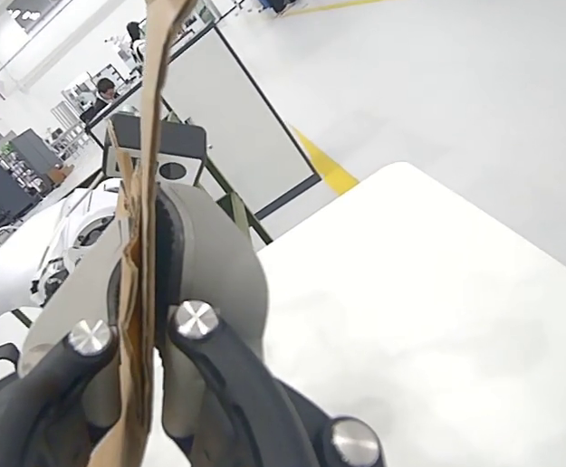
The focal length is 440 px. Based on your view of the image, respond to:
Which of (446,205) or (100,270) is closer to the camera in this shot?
(100,270)

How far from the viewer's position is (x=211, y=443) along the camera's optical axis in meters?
0.081

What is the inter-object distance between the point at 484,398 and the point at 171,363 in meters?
0.342

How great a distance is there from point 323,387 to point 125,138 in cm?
31.1

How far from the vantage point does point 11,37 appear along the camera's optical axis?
17.808 ft

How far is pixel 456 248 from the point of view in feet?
1.604

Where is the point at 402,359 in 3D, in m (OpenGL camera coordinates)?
(0.103, -0.111, -0.425)

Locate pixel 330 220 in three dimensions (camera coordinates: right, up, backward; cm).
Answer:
(6.3, 2.2, -64.2)

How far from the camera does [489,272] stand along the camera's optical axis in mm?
445

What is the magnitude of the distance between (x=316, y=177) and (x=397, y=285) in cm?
136.1

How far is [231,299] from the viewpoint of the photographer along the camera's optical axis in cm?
9.7

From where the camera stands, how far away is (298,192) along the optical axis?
1.826 meters

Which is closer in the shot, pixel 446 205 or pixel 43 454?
pixel 43 454

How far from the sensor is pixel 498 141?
1.620 metres

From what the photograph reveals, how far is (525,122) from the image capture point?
161.9cm

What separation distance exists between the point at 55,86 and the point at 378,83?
476.1cm

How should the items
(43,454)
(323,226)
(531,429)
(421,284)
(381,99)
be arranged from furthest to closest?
(381,99), (323,226), (421,284), (531,429), (43,454)

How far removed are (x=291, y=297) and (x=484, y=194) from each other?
1.104 meters

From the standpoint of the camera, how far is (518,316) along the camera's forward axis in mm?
398

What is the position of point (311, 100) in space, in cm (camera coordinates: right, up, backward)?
(17.5, 86.3, -283.5)

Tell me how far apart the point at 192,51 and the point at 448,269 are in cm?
139.3

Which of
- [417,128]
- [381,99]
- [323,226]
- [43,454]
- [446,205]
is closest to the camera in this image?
[43,454]

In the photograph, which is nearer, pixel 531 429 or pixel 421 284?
pixel 531 429
